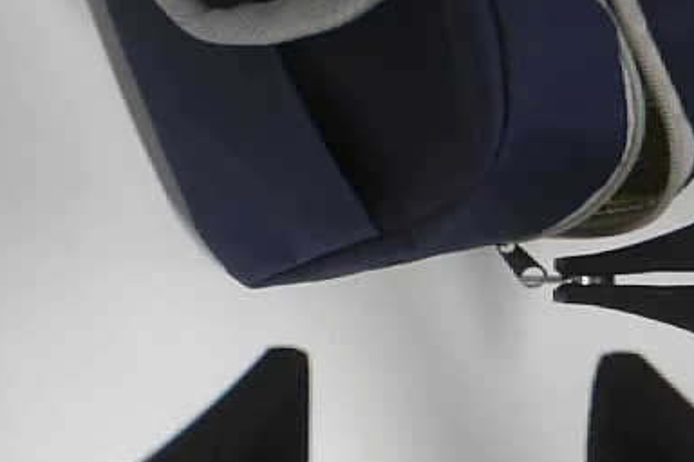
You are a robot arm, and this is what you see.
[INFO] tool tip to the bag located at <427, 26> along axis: 106 mm
